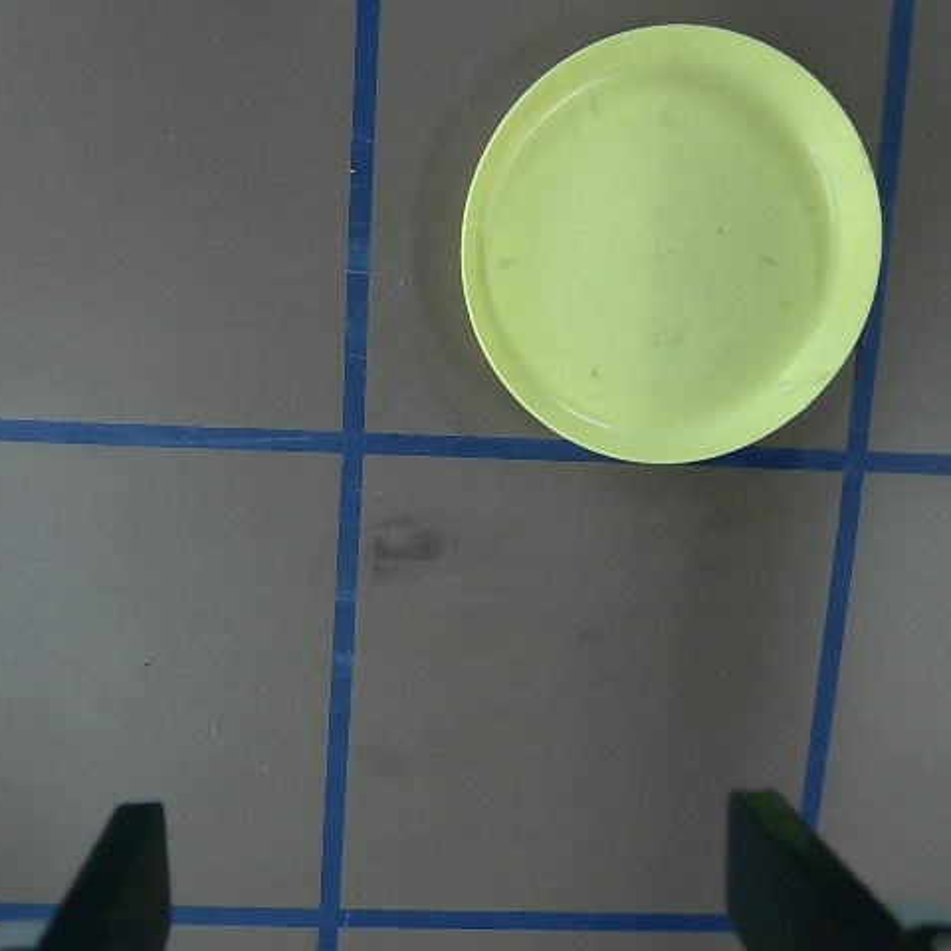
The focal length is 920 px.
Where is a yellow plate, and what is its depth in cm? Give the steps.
Location: (672, 240)
Edge pixels: (460, 244), (880, 244)
Apparent span = 880 - 460 = 420 px
True span: about 18.6 cm
Depth = focal length * true span / apparent span = 920 * 18.6 / 420 = 40.7 cm
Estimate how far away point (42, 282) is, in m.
0.405
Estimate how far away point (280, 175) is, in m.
0.403
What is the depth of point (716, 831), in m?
0.458
